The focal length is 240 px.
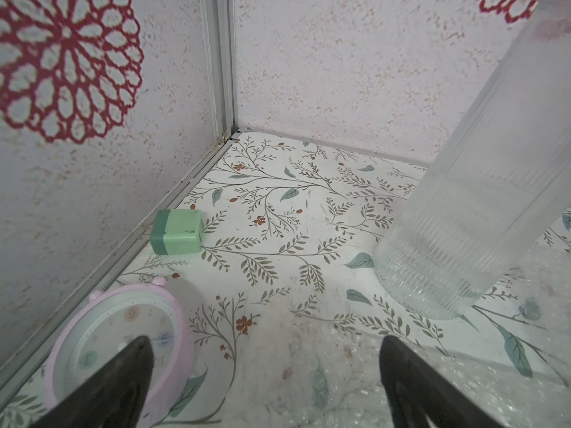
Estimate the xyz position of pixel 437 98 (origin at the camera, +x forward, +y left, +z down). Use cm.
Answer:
(35.1, -21.3, -15.3)

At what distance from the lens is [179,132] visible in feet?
1.18

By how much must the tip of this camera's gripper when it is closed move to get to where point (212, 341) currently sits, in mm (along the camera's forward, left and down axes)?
(88, 51, 44)

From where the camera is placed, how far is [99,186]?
0.25m

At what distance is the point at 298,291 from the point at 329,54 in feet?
1.04

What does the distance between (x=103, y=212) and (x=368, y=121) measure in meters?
0.39

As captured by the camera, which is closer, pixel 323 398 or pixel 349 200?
pixel 323 398

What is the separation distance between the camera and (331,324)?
0.20 meters

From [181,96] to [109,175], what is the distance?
15.7cm

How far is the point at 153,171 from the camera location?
1.067 ft

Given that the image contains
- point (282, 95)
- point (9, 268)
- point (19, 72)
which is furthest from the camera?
point (282, 95)

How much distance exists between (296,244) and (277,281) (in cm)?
4.5

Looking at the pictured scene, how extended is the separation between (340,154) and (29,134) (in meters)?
0.35

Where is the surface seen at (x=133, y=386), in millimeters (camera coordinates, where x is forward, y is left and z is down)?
(78, 51, 55)

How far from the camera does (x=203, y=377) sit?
16.8 cm

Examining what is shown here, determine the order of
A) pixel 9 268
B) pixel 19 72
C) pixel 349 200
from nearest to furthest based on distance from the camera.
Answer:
pixel 19 72 → pixel 9 268 → pixel 349 200

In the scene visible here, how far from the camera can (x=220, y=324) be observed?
193 mm

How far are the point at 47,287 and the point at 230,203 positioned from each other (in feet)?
0.65

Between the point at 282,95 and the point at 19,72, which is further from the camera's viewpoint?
the point at 282,95

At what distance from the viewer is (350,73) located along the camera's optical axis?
35.7 cm

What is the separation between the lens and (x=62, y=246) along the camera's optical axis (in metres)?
0.23

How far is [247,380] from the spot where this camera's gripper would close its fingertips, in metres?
0.10

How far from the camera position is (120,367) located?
73mm

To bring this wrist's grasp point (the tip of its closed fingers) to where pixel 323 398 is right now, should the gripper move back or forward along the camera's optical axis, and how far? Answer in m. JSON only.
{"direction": "forward", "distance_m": 0.071}

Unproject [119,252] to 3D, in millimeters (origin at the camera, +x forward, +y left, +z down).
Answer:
(280, 204, 44)

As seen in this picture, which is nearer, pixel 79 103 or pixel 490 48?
pixel 79 103

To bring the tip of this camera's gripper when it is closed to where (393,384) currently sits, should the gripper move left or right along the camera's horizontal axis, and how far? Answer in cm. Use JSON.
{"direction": "right", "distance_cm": 4.5}
